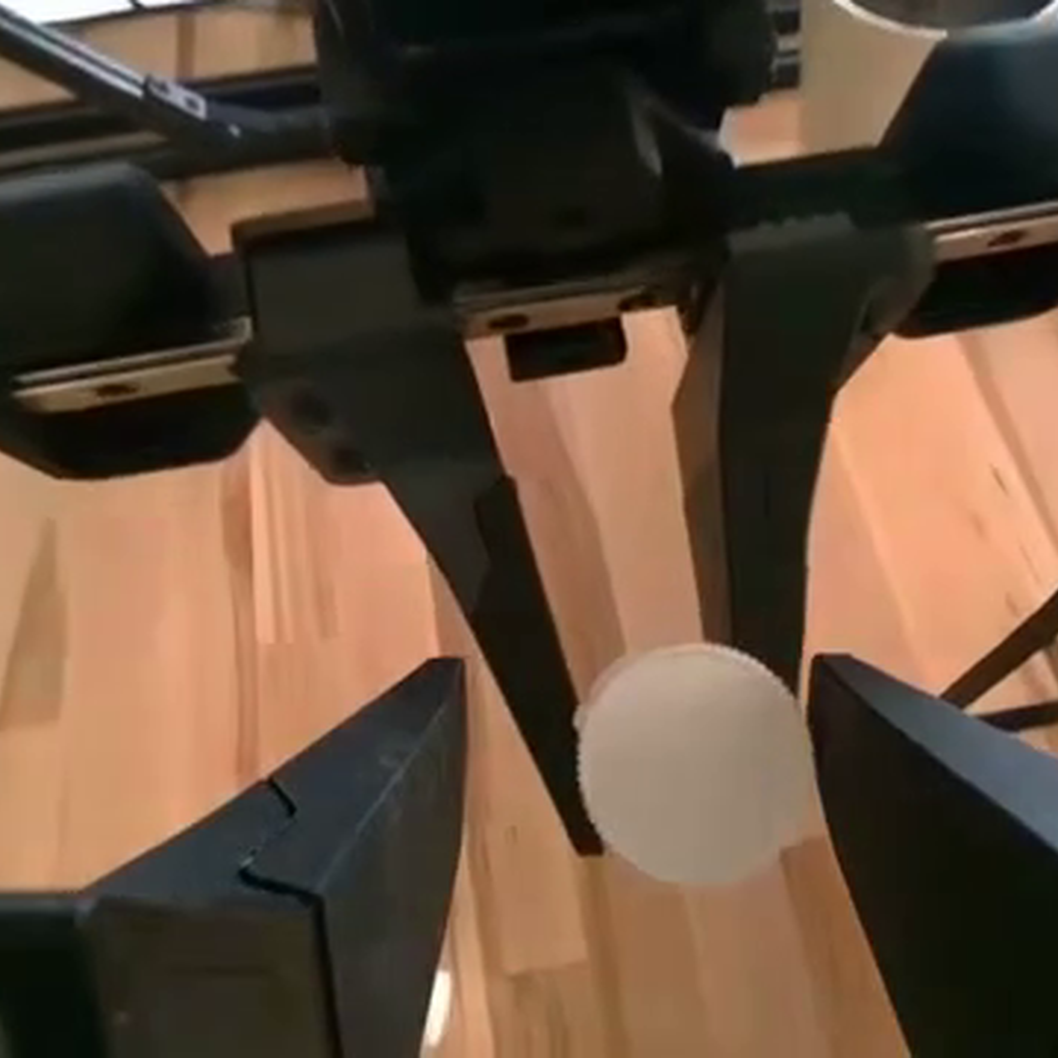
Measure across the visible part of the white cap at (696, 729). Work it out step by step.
Actual span ≈ 2.8 cm
Edge pixels: (696, 645), (696, 883)
Span in pixels = 883 − 645 = 238 px
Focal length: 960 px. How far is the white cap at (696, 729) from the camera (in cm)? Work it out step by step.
Depth = focal length × actual span / span in pixels = 960 × 2.8 / 238 = 11.3 cm
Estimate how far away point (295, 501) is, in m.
0.51
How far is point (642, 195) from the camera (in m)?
0.14
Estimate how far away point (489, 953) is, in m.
0.40
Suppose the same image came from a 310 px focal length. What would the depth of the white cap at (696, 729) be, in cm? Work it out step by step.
Depth = focal length × actual span / span in pixels = 310 × 2.8 / 238 = 3.6 cm
